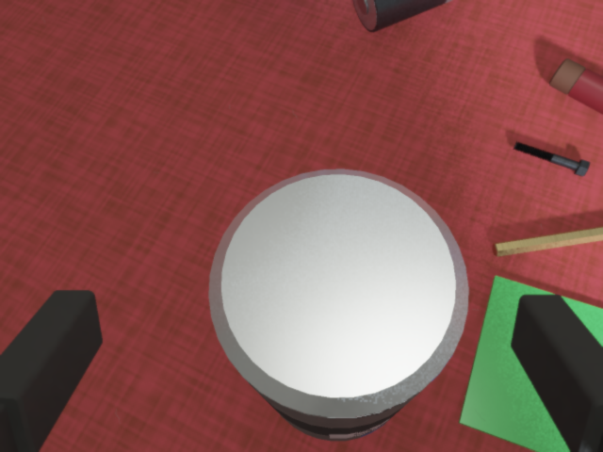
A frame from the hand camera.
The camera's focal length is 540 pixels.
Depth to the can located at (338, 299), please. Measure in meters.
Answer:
0.133
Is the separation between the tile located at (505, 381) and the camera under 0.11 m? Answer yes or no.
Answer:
no
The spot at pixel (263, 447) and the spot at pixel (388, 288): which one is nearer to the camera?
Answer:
spot at pixel (388, 288)
